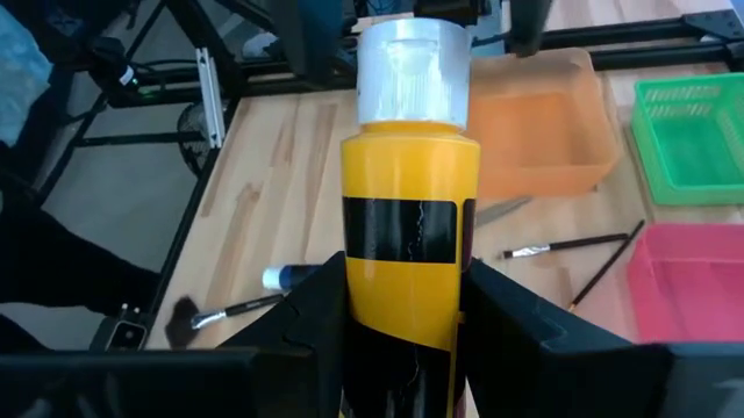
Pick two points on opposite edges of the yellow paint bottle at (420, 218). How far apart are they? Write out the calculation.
Actual span ~ 2.8 cm
Edges: (344, 218), (472, 218)
Span in the image = 472 - 344 = 128 px
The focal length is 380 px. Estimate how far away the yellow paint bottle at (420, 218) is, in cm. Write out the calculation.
Distance from the camera = focal length * actual span / span in the image = 380 * 2.8 / 128 = 8.3 cm
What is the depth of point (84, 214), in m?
1.812
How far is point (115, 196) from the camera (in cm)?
182.7
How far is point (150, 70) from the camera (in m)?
0.724
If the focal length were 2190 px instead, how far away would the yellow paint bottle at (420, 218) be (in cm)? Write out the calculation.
Distance from the camera = focal length * actual span / span in the image = 2190 * 2.8 / 128 = 47.9 cm
